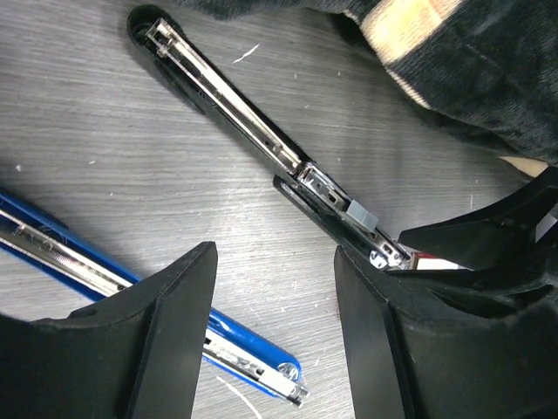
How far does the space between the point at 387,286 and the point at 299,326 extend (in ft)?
0.734

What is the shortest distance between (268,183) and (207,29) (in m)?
0.115

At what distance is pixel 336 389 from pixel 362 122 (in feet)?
0.849

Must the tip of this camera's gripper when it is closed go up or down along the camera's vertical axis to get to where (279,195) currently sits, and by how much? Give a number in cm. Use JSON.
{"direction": "up", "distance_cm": 2.9}

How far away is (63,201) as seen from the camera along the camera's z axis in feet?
0.662

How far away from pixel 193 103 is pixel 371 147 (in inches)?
6.53

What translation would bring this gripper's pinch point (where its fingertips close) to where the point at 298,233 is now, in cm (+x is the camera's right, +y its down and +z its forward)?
(1.9, 0.2, 13.8)

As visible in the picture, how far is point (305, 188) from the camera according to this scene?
257 mm

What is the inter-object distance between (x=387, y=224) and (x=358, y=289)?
247 millimetres

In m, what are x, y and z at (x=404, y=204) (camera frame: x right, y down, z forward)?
(0.127, -0.006, 0.346)

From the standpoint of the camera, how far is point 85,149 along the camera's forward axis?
20.4 centimetres

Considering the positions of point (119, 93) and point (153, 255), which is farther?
point (153, 255)

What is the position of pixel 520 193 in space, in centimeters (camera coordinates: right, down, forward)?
(16.3, -1.2, 22.8)

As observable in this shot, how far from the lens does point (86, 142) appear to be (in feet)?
0.667

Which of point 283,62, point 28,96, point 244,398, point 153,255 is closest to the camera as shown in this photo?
point 28,96

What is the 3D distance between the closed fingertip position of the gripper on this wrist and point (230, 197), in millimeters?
113

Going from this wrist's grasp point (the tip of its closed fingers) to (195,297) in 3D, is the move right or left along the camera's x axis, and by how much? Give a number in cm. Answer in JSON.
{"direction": "left", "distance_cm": 2.5}

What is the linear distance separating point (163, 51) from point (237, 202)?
11.1 centimetres

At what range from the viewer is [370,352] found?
9.2 centimetres

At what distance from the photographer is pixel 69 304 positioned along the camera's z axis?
21.2 cm

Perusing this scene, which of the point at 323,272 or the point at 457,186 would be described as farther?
the point at 457,186

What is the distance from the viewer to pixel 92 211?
0.690 ft

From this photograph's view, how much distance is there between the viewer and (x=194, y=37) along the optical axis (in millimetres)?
224

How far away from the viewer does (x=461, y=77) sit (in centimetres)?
20.0

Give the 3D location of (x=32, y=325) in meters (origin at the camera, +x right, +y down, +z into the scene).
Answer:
(-0.031, 0.014, 0.043)

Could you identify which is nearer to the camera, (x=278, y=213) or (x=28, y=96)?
(x=28, y=96)

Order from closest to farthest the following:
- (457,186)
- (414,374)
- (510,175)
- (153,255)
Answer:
(414,374) < (153,255) < (457,186) < (510,175)
